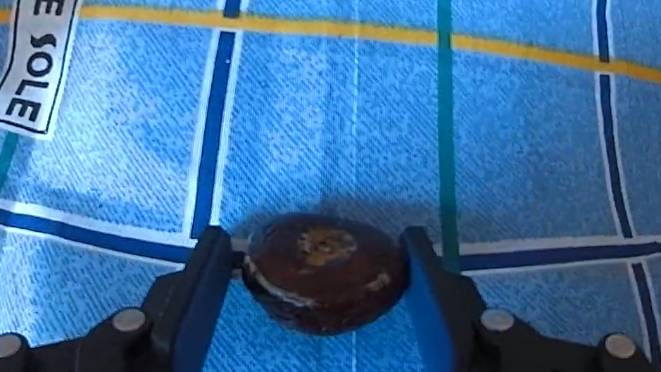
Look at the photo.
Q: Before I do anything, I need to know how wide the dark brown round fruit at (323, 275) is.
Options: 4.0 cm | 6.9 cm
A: 4.0 cm
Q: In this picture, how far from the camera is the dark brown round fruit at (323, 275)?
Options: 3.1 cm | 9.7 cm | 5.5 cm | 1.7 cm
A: 9.7 cm
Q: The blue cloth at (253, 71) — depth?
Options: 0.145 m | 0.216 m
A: 0.145 m
